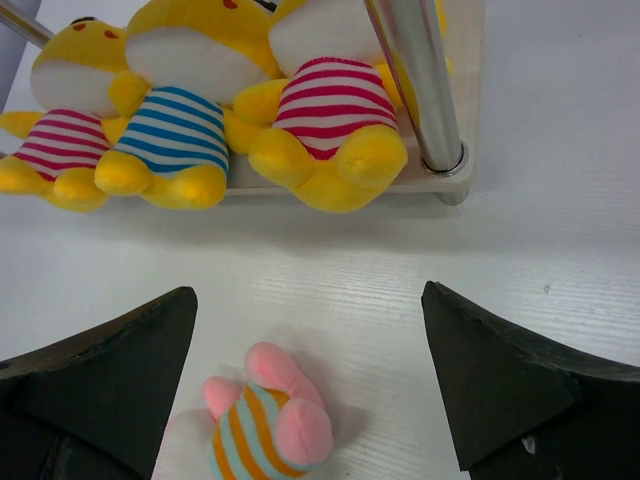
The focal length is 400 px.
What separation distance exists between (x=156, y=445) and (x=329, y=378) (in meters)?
0.226

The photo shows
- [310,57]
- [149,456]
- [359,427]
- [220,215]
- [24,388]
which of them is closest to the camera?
[24,388]

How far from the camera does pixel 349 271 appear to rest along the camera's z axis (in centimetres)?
34.5

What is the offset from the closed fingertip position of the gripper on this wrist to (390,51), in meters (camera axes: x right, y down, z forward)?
(0.034, -0.099, 0.014)

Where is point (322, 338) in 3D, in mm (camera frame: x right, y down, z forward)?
(0, 82, 339)

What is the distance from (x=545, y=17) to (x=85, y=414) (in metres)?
0.410

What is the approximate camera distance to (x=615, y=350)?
255mm

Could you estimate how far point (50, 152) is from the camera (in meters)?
0.343

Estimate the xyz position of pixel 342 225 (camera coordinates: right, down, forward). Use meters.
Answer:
(0.019, -0.016, 0.358)

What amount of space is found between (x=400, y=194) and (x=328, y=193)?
4.58 inches

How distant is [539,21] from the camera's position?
1.081 feet

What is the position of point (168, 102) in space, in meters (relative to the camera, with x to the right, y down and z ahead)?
(-0.113, -0.103, 0.289)

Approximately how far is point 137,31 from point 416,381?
335mm

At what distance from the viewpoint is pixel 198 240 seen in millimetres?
422

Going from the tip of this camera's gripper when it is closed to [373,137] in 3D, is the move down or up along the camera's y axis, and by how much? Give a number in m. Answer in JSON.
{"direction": "up", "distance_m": 0.075}

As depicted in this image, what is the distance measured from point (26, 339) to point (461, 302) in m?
0.569

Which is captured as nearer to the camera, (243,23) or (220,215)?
(243,23)

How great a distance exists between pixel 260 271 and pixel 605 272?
0.912 feet

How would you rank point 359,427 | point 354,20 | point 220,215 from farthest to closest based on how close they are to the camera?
point 220,215, point 359,427, point 354,20

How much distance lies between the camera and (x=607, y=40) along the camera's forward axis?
30.4 centimetres

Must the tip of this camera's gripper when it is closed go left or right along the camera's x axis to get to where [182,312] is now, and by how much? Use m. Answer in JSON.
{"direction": "left", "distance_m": 0.043}

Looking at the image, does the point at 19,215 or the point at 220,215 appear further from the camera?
the point at 19,215

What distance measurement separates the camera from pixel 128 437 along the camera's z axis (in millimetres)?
98

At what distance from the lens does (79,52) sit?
13.46 inches

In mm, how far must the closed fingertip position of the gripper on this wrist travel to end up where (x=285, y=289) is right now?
219

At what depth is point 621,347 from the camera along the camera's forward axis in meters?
0.254

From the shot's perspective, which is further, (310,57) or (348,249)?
(348,249)
